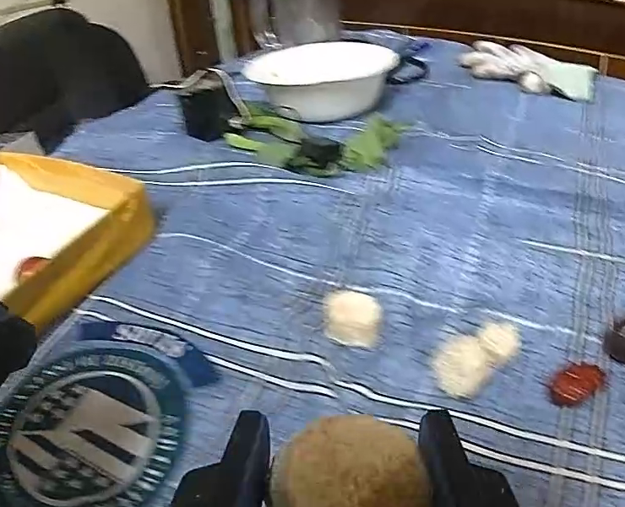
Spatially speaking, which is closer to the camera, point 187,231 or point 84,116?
point 187,231

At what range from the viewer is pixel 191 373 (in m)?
0.258

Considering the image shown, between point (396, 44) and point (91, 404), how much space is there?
60.8cm

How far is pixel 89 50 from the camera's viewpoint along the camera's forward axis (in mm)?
1178

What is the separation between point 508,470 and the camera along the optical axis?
19.2 cm

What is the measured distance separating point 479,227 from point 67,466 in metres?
0.278

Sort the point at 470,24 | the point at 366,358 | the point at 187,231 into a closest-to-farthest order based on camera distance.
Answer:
the point at 366,358 < the point at 187,231 < the point at 470,24

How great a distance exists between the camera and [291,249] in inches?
12.95

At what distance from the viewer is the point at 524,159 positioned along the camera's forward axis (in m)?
0.399

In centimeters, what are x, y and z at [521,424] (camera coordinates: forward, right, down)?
(20.9, 9.3, 7.5)

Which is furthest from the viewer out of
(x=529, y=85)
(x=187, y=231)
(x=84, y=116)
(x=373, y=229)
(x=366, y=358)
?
(x=84, y=116)

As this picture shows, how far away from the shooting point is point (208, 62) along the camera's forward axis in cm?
152.0

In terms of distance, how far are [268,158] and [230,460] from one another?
348mm

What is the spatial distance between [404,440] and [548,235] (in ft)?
0.836

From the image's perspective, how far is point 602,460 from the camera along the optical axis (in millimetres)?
186

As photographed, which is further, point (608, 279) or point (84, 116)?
point (84, 116)

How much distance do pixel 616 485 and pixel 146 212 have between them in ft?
1.081

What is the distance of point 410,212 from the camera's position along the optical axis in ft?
1.133

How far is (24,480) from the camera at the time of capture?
0.208m

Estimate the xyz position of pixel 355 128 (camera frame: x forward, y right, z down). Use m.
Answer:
(0.473, 0.039, -0.116)

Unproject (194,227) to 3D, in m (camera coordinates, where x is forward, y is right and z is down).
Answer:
(0.367, -0.084, -0.019)

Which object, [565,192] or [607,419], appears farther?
[565,192]

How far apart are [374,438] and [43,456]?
19.9cm
